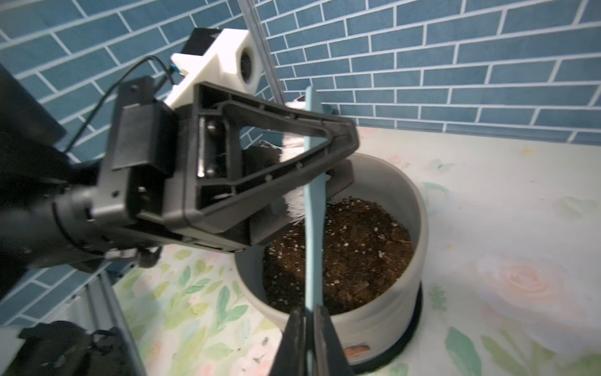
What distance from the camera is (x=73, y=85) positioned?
435 millimetres

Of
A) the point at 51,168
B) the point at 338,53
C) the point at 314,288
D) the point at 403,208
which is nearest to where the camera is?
the point at 314,288

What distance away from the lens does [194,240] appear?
0.384 ft

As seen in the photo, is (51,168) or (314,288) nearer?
(314,288)

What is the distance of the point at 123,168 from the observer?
3.58 inches

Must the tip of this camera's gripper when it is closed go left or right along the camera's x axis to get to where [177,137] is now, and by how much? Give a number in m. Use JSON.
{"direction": "left", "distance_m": 0.064}

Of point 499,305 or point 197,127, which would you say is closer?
point 197,127

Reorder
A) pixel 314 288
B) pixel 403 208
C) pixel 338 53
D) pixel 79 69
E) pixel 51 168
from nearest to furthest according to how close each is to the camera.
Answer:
pixel 314 288 < pixel 51 168 < pixel 403 208 < pixel 79 69 < pixel 338 53

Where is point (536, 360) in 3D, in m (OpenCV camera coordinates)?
(0.257, 0.171, 0.230)

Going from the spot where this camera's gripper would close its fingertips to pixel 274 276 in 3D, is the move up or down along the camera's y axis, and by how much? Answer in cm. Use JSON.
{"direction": "down", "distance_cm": 4.8}

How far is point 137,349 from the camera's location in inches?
14.77

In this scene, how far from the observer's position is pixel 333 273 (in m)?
0.260

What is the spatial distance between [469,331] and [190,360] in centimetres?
40.5

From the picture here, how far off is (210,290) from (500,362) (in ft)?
1.445

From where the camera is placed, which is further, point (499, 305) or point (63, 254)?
point (499, 305)

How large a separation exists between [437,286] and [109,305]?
25.50 inches

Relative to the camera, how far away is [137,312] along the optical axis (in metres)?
0.428

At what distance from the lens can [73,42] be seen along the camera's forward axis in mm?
422

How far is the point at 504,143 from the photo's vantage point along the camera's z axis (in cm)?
45.0

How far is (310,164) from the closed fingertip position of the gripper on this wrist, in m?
0.064

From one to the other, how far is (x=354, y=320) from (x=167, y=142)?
0.508ft

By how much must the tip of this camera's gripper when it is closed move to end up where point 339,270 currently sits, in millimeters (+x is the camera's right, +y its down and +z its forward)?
(45, 38, 165)

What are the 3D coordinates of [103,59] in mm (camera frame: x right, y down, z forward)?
(-433, -274, 460)

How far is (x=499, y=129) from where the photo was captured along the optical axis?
485 millimetres

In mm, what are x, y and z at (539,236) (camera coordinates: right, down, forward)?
(351, 59, 310)

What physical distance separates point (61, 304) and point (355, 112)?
36.66 inches

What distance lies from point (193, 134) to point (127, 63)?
0.588 meters
